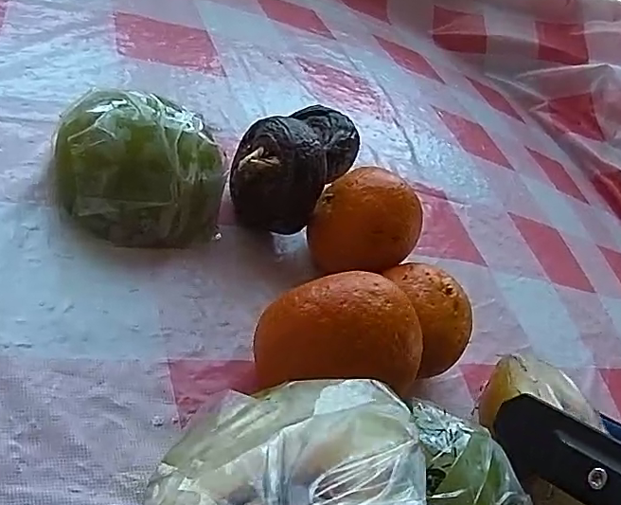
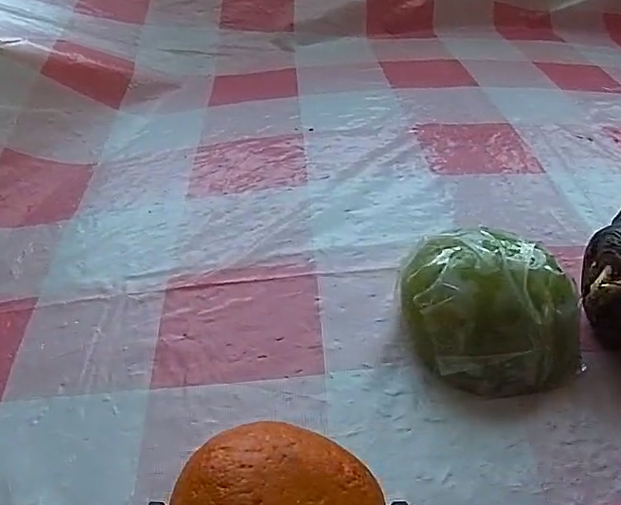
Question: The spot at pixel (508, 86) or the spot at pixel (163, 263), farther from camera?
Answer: The spot at pixel (508, 86)

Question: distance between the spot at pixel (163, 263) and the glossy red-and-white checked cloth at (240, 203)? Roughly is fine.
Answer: Roughly 5 cm

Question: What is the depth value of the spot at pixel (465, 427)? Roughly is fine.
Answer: Roughly 16 cm

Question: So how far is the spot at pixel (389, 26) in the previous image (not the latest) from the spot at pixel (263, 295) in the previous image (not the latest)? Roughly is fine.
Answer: Roughly 43 cm

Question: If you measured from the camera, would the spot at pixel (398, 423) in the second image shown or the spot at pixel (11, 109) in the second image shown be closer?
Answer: The spot at pixel (398, 423) in the second image shown

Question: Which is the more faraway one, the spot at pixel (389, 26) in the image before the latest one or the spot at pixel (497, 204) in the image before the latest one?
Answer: The spot at pixel (389, 26) in the image before the latest one

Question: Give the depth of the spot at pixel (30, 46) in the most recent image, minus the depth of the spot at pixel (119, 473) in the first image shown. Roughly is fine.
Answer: 20 cm

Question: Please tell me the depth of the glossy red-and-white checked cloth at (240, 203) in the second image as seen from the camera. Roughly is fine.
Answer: Roughly 26 cm

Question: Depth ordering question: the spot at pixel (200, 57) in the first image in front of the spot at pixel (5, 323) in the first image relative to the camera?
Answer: Nope

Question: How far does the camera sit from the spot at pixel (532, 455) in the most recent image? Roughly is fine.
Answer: Roughly 15 cm

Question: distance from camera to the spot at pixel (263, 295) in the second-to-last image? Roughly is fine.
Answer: Roughly 19 cm

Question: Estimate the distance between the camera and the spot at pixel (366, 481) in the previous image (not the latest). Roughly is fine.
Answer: Roughly 10 cm

